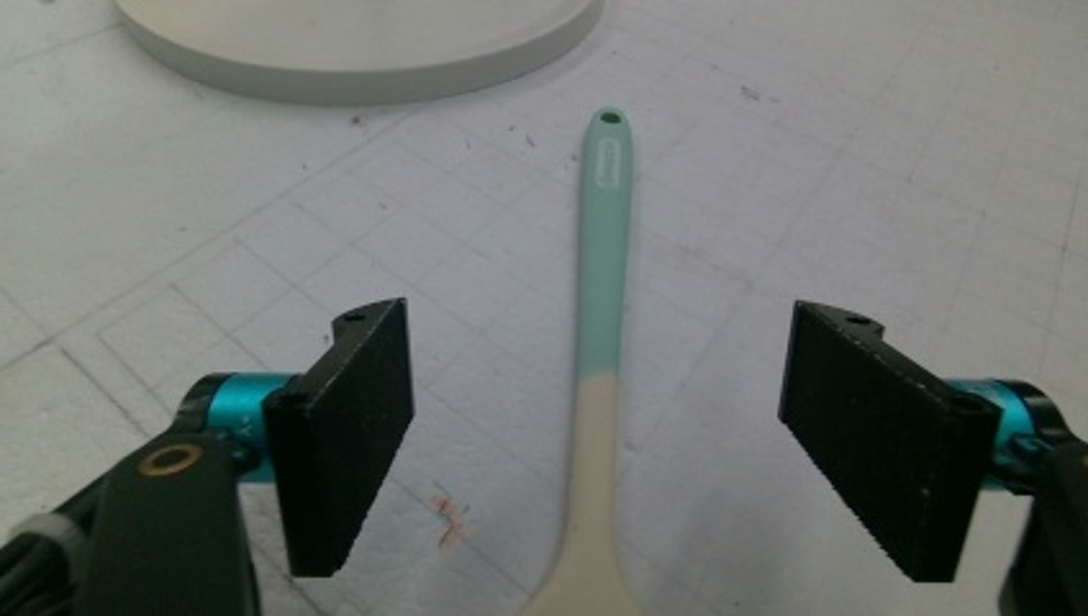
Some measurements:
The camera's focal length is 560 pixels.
To grasp the mint-green handle, the gripper must open about 1.3 cm.
